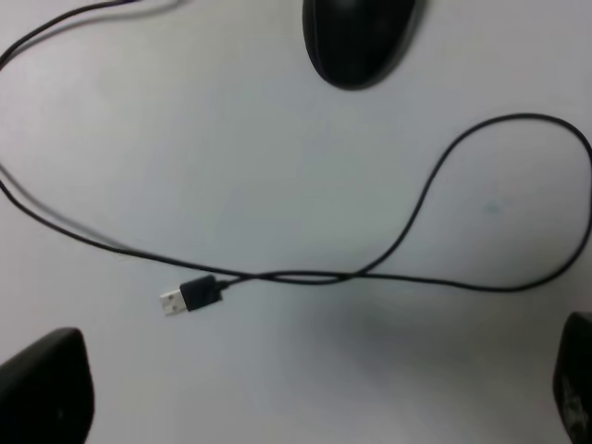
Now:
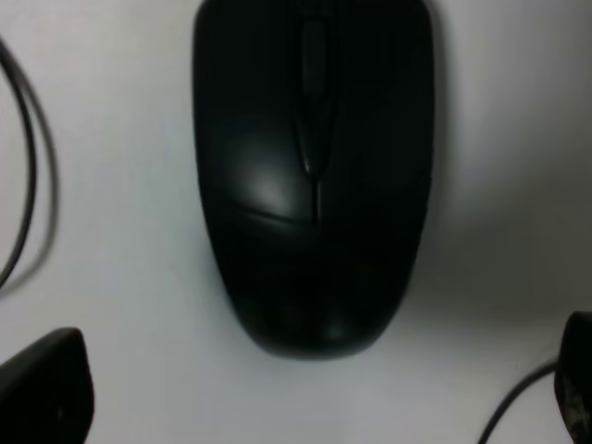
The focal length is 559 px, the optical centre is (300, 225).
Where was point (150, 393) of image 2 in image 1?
[227, 105]
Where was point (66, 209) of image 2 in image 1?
out of view
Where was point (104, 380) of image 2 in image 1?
[201, 89]
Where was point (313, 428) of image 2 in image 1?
[325, 153]
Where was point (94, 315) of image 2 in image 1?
[207, 42]
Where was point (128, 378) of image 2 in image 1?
[216, 91]
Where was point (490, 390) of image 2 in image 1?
[438, 148]
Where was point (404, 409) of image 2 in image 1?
[385, 150]
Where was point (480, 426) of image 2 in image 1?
[429, 173]
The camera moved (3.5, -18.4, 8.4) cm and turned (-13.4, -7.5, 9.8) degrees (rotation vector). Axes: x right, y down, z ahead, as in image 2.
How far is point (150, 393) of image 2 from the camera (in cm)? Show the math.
Same point in image 1: (227, 105)
Lens distortion: small
Without the rotation = (227, 105) rotated by (13.4, 7.5, -9.8) degrees = (265, -30)
Shift in y = -30 - 393 = -423 px
Pixels from centre = -30 - 225 = -255 px
Depth = (focal length × move down - pixels from centre × move ahead) / shift = (559 × (-18.4) - (-255) × 8.4) / (-423) = (-10285.6 - (-2142)) / (-423) = -8143.6 / (-423) = 19.3 cm
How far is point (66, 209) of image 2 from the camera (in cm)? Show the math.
Same point in image 1: out of view, so can't triangulate
Depth ≈ 17.6 cm
